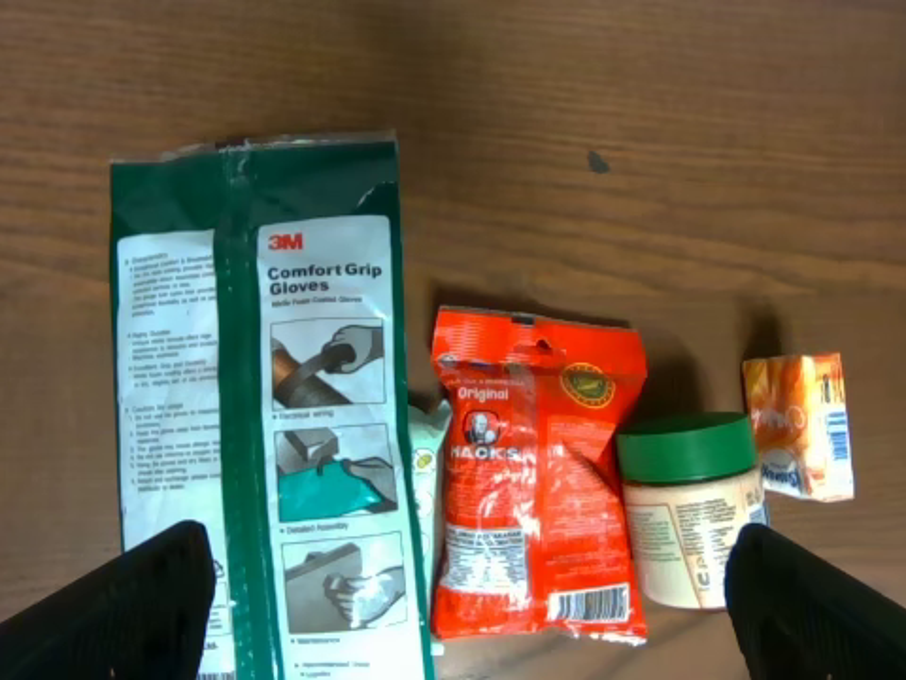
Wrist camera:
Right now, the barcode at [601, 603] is 233 mm from the gripper tips.
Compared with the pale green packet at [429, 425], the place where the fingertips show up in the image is lower.
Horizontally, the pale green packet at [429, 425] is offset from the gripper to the left.
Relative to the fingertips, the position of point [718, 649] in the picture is lower.
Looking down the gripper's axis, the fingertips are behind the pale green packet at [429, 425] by 173 mm.
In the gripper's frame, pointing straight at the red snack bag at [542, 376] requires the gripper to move down.
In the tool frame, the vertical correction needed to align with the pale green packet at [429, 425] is 92 mm down.
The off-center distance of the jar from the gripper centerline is 103 mm to the right.
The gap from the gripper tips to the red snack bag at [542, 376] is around 211 mm.
